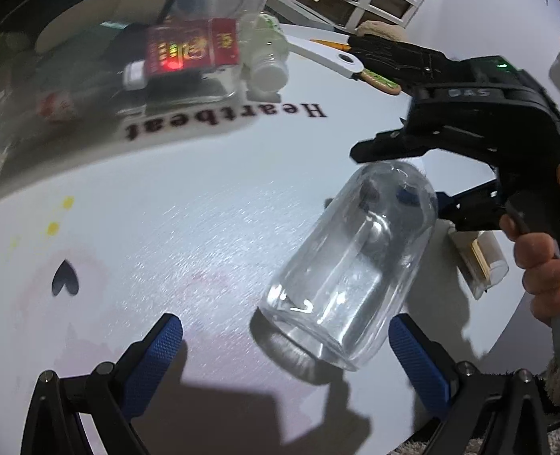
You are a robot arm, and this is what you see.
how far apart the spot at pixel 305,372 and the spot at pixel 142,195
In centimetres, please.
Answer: 18 cm
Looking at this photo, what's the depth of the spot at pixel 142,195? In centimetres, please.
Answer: 17 cm
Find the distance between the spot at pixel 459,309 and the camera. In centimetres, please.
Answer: 20 cm
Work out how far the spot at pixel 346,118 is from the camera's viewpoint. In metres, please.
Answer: 0.27 m
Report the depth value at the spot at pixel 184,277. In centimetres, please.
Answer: 15 cm
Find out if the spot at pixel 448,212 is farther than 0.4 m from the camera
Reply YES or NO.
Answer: NO
